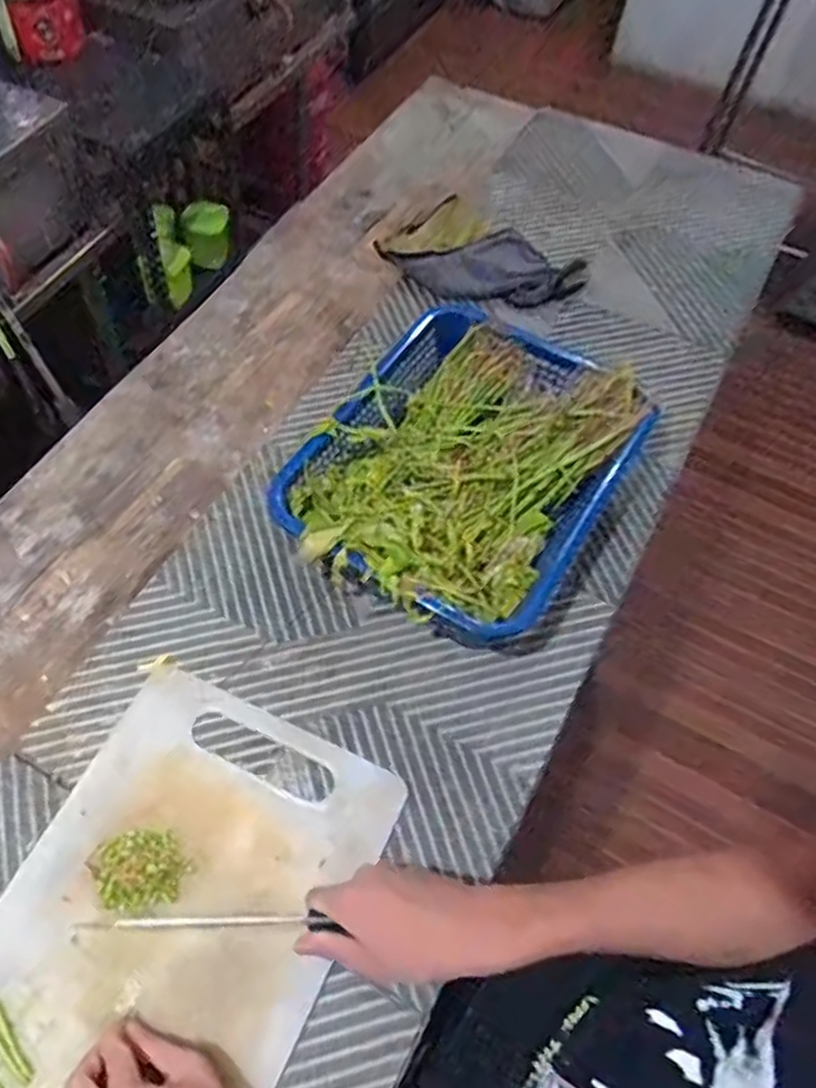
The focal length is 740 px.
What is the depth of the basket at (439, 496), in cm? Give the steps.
Opposite edges: (538, 339), (391, 601)
True span ≈ 29.0 cm
Apparent span = √((538 − 391)² + (601 − 339)²) = 300 px
Depth = focal length × true span / apparent span = 740 × 29.0 / 300 = 71.5 cm
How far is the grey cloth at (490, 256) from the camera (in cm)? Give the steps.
Opposite edges: (374, 242), (586, 281)
True span ≈ 26.2 cm
Apparent span = √((586 − 374)² + (281 − 242)²) = 216 px
Depth = focal length × true span / apparent span = 740 × 26.2 / 216 = 89.8 cm
